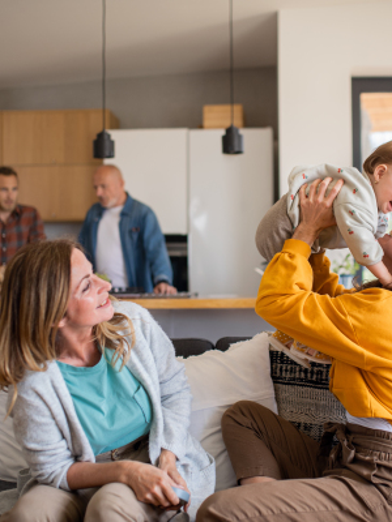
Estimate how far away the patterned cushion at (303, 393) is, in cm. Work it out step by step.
Edge pixels: (287, 355), (315, 440)
Real span ≈ 27.7 cm
Span in the image = √((315 - 287)² + (440 - 355)²) = 89 px
Focal length ≈ 540 px
Distance from the camera = focal length · real span / span in the image = 540 · 27.7 / 89 = 168.1 cm
